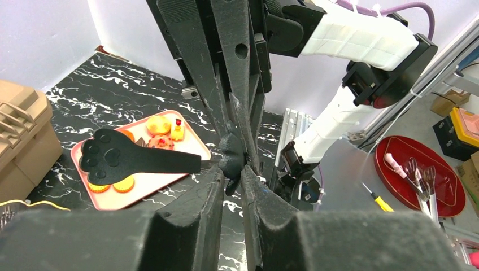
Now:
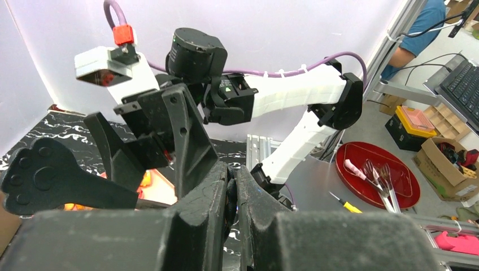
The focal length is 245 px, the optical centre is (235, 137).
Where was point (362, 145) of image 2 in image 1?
[409, 141]
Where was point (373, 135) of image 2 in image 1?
[417, 134]
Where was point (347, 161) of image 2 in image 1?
[388, 155]
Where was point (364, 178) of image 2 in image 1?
[404, 176]
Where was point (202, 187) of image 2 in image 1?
on the gripper
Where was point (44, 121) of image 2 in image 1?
[90, 61]
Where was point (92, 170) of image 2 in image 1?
[129, 116]
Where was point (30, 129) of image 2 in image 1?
[78, 66]
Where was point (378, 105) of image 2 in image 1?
[430, 103]
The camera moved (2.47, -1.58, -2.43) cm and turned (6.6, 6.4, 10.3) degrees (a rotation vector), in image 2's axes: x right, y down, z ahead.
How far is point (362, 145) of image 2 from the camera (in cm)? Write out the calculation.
In image 1: (409, 141)
Lens distortion: small
Without the rotation = (409, 141) rotated by (-6.6, -6.4, -10.3) degrees = (372, 141)
Parallax in x = 372 - 362 = 10 px
Pixels from centre = 372 - 235 = 137 px
Depth = (focal length * move right - pixels from centre * move ahead) / parallax = (245 * 2.47 - 137 * (-2.43)) / 10 = (605.15 - (-332.91)) / 10 = 938.06 / 10 = 93.8 cm
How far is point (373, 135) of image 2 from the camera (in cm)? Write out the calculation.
In image 1: (417, 134)
Lens distortion: small
Without the rotation = (417, 134) rotated by (-6.6, -6.4, -10.3) degrees = (377, 134)
Parallax in x = 377 - 373 = 4 px, too small to triangulate
Depth by eye: about 244.7 cm
